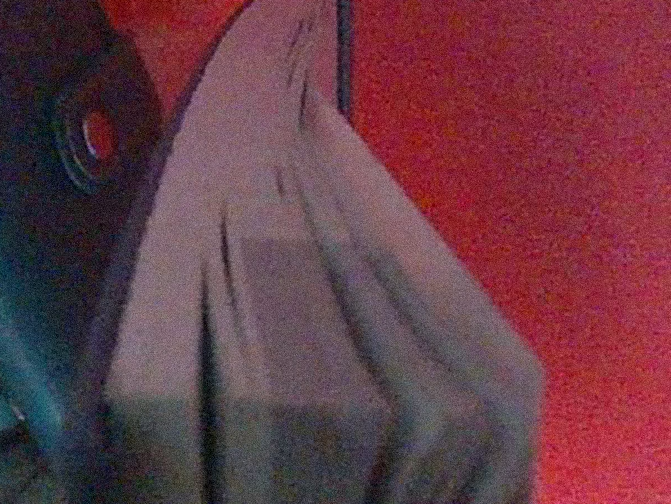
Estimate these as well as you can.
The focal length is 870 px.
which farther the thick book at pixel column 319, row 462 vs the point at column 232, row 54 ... The point at column 232, row 54.
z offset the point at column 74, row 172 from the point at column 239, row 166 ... 3.4 inches.
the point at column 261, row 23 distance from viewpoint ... 3.6 inches.
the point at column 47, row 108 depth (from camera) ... 6.1 inches.
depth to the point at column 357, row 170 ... 2.9 inches.
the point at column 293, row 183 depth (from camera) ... 2.8 inches.
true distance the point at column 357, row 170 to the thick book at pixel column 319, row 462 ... 1.1 inches.
